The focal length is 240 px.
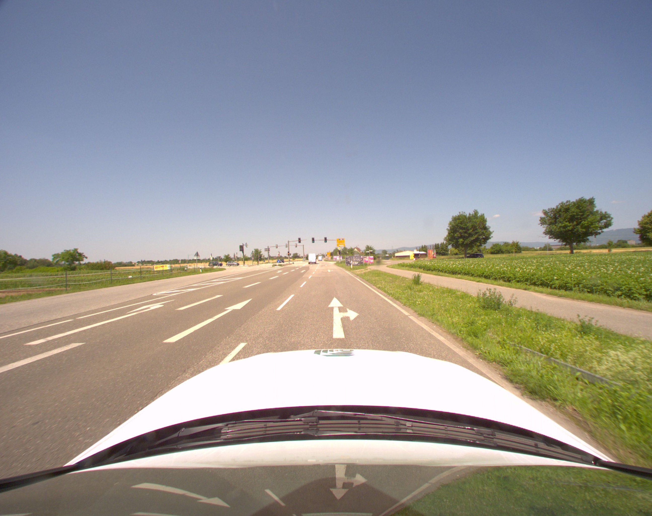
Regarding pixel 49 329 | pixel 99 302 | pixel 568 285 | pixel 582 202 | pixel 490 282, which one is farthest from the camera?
pixel 582 202

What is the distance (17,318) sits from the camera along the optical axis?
7221 millimetres

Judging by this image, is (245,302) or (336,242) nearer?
(245,302)

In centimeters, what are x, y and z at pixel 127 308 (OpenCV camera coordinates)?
(-666, 168, 802)

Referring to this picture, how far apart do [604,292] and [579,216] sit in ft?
195

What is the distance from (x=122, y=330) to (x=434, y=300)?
8065mm

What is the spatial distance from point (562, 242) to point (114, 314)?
7763cm

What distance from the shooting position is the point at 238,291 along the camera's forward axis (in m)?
12.0

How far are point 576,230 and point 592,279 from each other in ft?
196

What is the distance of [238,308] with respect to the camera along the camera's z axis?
7739 millimetres

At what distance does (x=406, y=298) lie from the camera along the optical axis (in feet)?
26.9

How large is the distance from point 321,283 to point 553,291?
1082 cm

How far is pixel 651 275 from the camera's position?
10.4 meters

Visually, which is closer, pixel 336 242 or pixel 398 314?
pixel 398 314

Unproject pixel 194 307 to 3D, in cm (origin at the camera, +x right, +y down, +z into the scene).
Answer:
(-451, 165, 806)

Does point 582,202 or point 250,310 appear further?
point 582,202

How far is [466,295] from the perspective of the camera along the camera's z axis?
8.47m

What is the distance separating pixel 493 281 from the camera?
14.0m

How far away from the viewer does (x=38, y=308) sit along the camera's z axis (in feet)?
29.5

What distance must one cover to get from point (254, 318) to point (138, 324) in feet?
8.96

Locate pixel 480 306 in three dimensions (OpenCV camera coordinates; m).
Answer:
(4.19, 1.37, 6.80)

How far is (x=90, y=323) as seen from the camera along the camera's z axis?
6105 millimetres

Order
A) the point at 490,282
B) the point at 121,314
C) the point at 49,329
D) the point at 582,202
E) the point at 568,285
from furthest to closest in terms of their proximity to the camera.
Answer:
1. the point at 582,202
2. the point at 490,282
3. the point at 568,285
4. the point at 121,314
5. the point at 49,329
